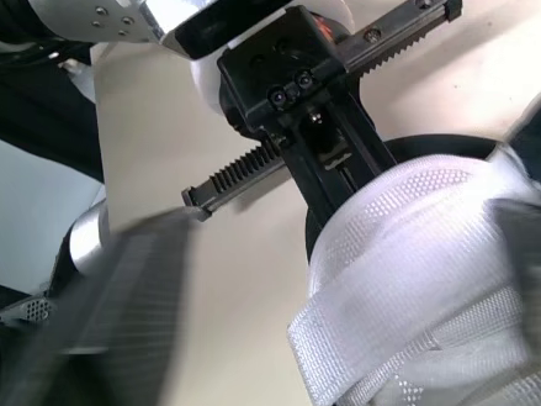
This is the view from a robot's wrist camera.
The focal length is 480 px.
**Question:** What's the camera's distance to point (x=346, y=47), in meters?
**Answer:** I'd say 0.158 meters.

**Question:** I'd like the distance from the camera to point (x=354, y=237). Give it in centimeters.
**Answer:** Around 11.8 centimeters.

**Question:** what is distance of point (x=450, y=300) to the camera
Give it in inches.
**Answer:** It's roughly 3.7 inches from the lens.

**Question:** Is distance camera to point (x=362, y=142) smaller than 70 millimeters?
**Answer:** no

